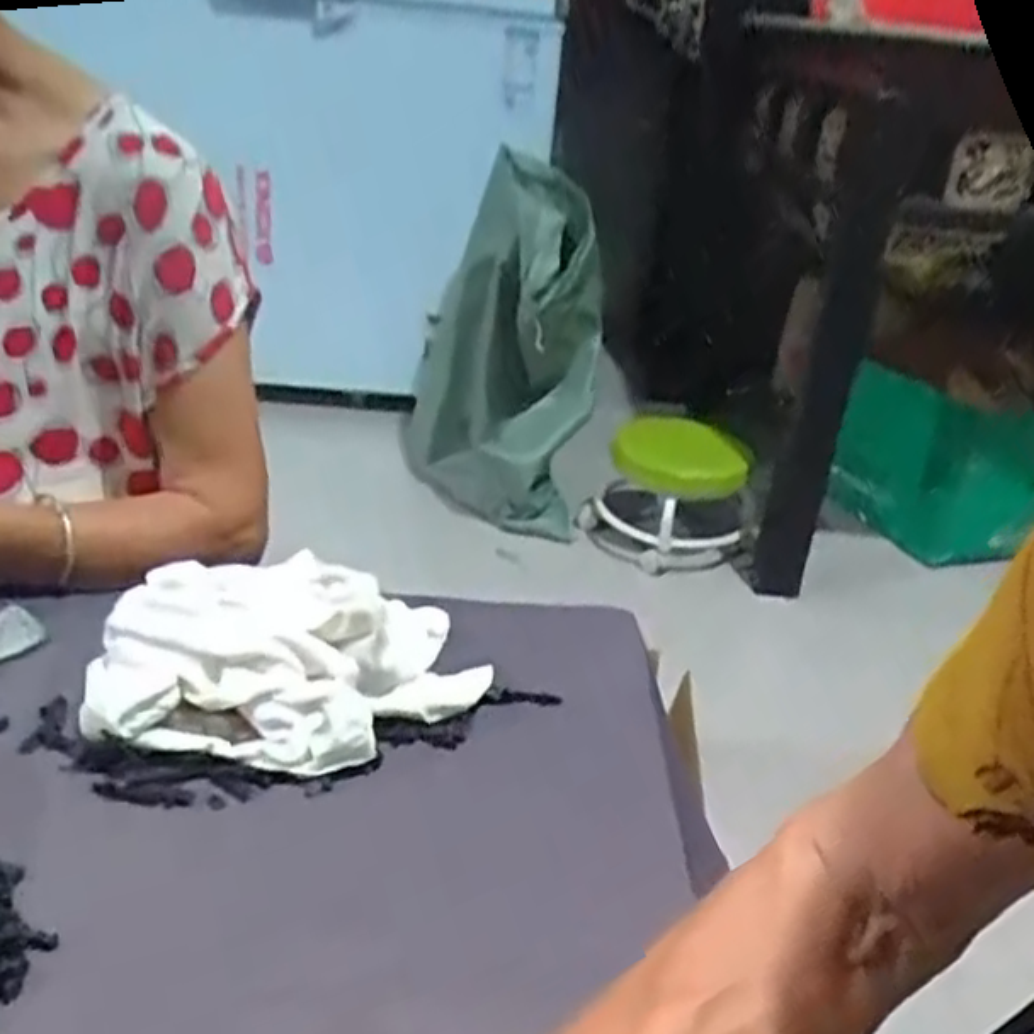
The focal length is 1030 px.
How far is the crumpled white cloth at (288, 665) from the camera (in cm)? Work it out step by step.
Opposite edges: (105, 620), (486, 693)
Physical size: about 21.9 cm
Size in the image = sqrt((486 - 105)^2 + (693 - 620)^2) = 388 px
Distance from the camera = focal length * physical size / size in the image = 1030 * 21.9 / 388 = 58.1 cm
